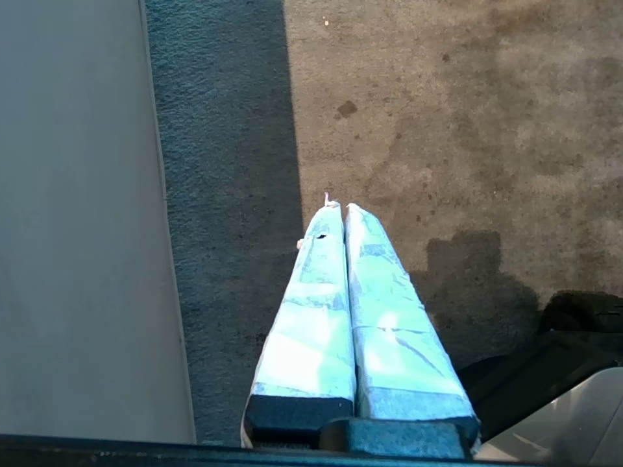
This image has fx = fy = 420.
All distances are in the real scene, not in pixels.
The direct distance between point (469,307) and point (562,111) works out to 0.28 meters.
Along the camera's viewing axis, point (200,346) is 0.60 meters out.
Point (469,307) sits 0.59 meters from the camera.
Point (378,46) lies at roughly 0.55 meters from the camera.
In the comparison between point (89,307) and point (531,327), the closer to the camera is point (89,307).
